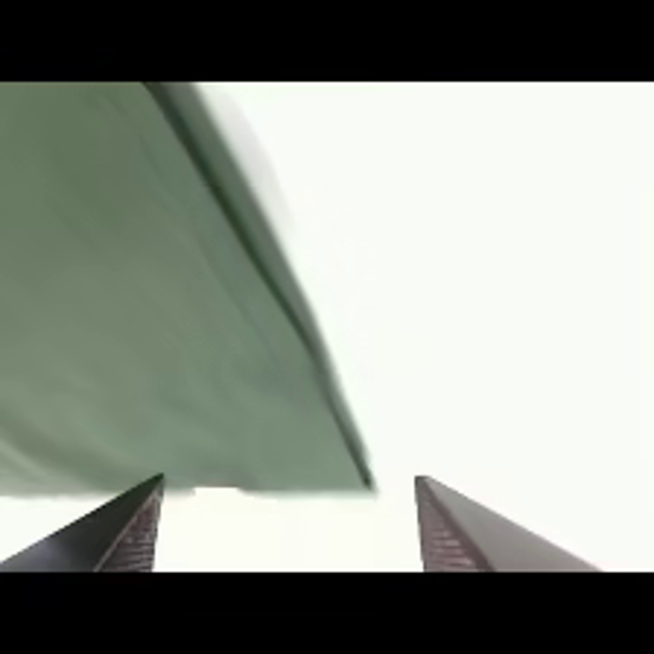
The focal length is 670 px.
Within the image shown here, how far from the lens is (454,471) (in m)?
0.223

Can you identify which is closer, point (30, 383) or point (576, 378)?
point (576, 378)

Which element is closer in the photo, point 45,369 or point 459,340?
point 459,340

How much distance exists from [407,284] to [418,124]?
0.045 meters

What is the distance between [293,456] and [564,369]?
4.14 inches

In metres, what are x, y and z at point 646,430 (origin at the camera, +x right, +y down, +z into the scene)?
(0.100, 0.019, 0.185)

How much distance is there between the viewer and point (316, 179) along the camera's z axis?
0.600 ft

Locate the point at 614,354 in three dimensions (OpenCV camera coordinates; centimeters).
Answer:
(8.7, -0.2, 17.6)

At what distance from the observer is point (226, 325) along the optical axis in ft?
0.744

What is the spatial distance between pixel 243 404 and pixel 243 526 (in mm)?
74

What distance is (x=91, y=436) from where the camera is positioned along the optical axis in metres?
0.297

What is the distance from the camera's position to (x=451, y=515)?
16.4 centimetres

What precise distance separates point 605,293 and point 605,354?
1.8 centimetres

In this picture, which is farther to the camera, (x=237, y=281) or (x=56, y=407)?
(x=56, y=407)

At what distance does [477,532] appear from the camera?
0.152 metres

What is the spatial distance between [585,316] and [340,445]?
9.6 centimetres

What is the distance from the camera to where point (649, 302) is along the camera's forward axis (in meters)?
0.165

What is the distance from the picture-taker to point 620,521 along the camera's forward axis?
20.5 cm

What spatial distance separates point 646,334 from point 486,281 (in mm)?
41

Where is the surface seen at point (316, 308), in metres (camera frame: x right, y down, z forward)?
(0.010, -0.017, 0.207)

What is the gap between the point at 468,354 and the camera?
0.638 ft
